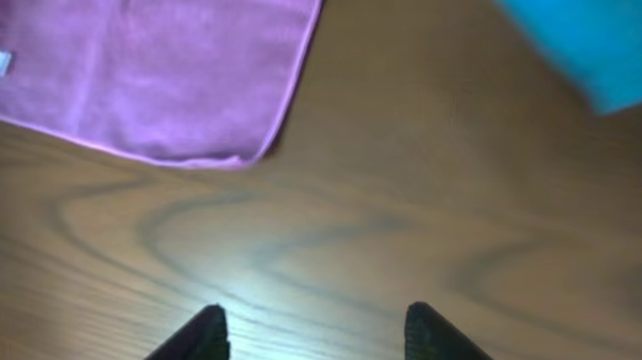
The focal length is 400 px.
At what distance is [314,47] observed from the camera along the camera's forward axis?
29.2 cm

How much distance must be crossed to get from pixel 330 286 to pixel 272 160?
9.9 centimetres

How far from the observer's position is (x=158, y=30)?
31.9 centimetres

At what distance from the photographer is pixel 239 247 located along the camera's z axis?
11.42 inches

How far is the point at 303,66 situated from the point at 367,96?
5.2 cm

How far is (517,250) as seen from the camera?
253mm

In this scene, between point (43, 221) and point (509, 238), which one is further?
point (43, 221)

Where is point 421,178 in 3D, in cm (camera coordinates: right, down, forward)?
(6.7, -0.1, 26.8)

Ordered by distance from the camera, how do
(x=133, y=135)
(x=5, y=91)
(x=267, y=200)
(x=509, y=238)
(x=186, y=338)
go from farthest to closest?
(x=5, y=91), (x=133, y=135), (x=267, y=200), (x=509, y=238), (x=186, y=338)

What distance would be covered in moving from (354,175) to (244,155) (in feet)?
0.273

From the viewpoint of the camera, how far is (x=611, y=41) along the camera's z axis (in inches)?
9.54

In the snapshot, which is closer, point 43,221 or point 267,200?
point 267,200

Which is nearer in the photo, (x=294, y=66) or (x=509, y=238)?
(x=509, y=238)

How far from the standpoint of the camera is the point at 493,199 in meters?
0.258

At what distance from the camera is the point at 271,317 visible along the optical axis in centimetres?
28.1

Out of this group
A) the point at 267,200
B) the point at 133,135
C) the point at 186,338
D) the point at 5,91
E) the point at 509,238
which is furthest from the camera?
the point at 5,91

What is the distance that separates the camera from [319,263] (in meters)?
0.277

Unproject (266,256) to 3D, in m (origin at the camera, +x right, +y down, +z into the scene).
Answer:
(-0.039, 0.055, 0.285)

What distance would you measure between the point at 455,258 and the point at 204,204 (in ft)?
0.597

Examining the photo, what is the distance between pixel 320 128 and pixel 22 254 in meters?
0.276

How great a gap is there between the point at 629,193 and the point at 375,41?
186mm

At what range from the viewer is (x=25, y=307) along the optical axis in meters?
0.324

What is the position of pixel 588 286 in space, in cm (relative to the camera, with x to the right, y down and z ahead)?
(16.2, 6.5, 24.3)
